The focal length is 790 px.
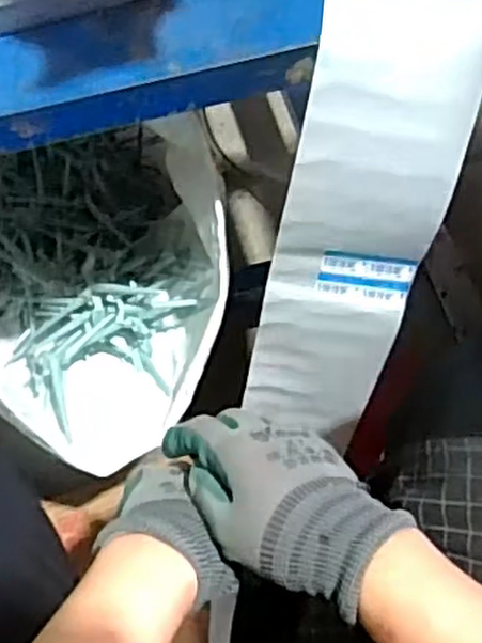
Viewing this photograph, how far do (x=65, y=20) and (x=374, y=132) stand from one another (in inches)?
8.57

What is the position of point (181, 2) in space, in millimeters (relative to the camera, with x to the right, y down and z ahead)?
(-39, -211, 504)

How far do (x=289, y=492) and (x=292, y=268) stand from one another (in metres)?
0.214

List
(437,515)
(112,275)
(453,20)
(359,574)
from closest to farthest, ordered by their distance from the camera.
(359,574), (437,515), (453,20), (112,275)

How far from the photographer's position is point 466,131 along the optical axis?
525 millimetres

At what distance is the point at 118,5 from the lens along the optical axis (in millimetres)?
494

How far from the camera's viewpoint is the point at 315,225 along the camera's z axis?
58.1cm

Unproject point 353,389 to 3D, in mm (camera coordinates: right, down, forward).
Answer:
(99, 59, 716)

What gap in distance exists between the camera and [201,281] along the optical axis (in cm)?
84.7

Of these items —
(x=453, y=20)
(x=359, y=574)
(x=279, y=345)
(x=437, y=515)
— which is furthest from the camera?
(x=279, y=345)

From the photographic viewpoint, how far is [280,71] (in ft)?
1.675

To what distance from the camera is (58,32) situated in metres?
0.491

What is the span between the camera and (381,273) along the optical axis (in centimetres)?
61.4

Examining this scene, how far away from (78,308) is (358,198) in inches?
14.08

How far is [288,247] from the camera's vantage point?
59.5 cm

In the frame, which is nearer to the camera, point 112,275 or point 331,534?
point 331,534

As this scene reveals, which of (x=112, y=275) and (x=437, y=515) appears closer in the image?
(x=437, y=515)

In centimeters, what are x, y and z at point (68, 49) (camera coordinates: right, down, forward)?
(-11.1, -17.5, 49.0)

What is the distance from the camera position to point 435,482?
1.531 feet

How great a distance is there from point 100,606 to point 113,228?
55.5cm

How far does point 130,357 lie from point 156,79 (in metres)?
0.394

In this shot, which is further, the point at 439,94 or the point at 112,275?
the point at 112,275

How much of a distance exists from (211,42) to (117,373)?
42.0 centimetres
